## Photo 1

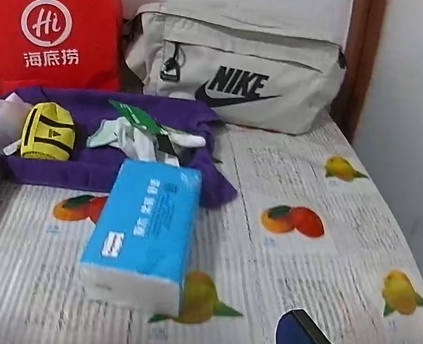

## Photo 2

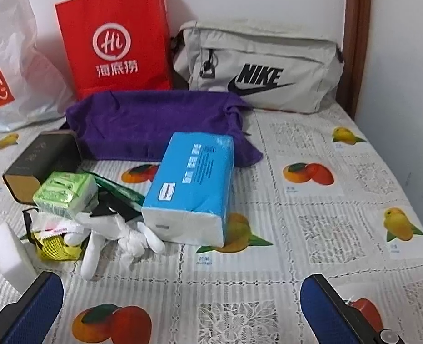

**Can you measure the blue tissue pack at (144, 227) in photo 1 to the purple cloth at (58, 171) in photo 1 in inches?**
6.6

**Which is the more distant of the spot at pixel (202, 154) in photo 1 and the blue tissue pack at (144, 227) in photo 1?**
spot at pixel (202, 154) in photo 1

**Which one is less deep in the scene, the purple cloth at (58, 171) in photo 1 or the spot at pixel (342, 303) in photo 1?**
spot at pixel (342, 303) in photo 1

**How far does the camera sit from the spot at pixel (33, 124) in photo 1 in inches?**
17.7

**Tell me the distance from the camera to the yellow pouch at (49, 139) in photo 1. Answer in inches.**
17.4

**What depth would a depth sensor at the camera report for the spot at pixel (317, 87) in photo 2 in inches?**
22.2

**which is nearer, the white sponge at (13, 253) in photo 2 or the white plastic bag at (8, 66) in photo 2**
white sponge

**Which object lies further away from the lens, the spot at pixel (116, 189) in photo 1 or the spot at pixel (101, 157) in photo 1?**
spot at pixel (101, 157) in photo 1

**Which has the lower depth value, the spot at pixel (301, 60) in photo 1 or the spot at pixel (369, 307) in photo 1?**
spot at pixel (369, 307) in photo 1

